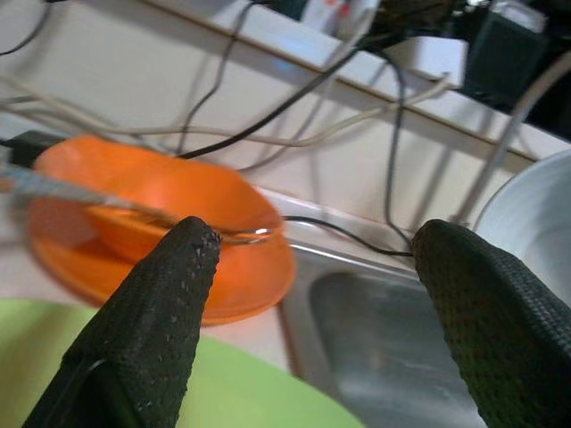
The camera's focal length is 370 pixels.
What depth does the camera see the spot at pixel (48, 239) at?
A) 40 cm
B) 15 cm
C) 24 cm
C) 24 cm

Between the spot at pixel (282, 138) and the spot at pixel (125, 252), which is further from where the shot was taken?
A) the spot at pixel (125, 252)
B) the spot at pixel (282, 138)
B) the spot at pixel (282, 138)

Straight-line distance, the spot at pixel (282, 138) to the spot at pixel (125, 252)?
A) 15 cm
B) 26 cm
B) 26 cm

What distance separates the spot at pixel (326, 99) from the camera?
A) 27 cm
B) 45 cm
B) 45 cm

